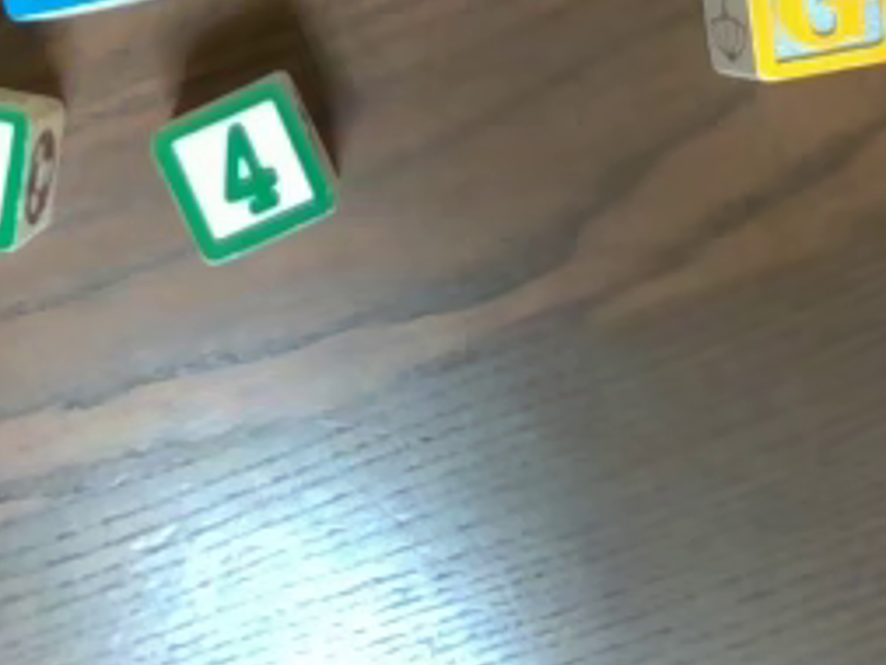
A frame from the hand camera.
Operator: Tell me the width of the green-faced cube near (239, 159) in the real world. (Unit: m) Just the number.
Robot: 0.031
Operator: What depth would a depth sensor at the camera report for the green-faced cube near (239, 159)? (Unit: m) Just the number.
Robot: 0.233
